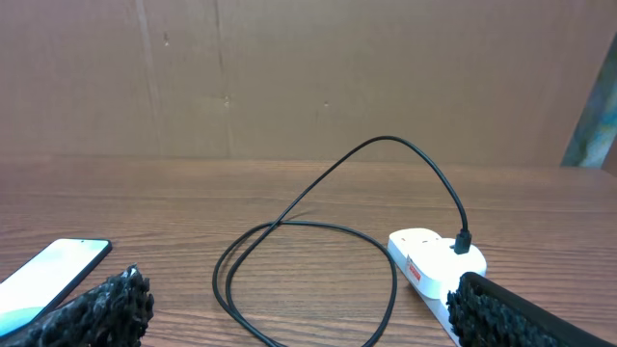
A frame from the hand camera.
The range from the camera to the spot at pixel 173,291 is 33 cm.
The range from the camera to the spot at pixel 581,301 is 31 cm.
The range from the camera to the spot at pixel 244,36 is 55 cm.
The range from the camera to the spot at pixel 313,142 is 62 cm.
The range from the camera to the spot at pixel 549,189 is 52 cm.
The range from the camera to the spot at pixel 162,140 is 63 cm.
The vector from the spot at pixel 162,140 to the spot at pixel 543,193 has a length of 70 cm.
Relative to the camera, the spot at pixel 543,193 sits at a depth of 51 cm.
